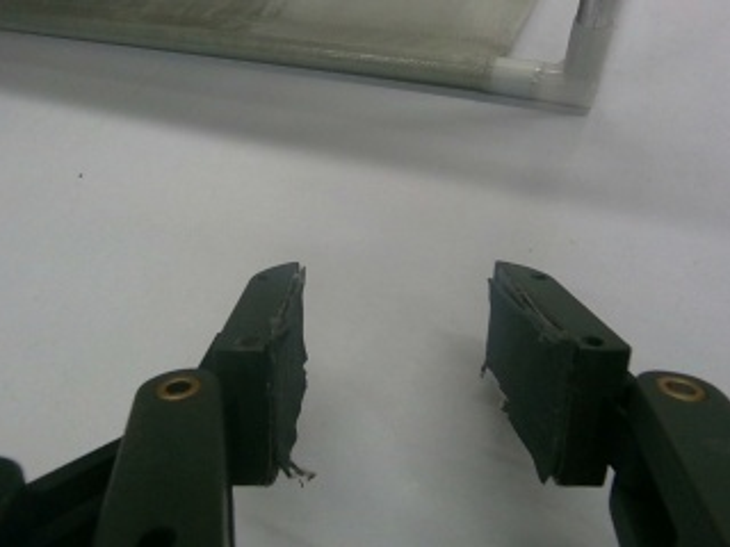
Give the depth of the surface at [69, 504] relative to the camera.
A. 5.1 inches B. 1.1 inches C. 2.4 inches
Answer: C
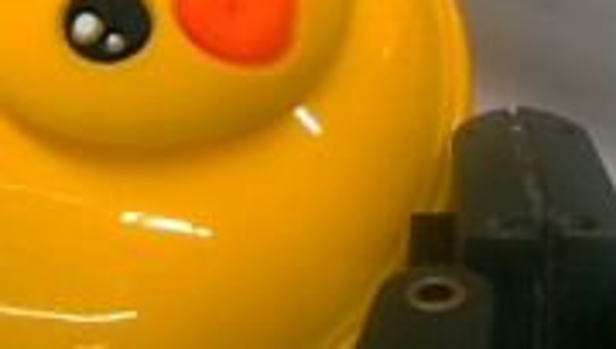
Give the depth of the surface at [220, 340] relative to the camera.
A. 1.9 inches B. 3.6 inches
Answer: B
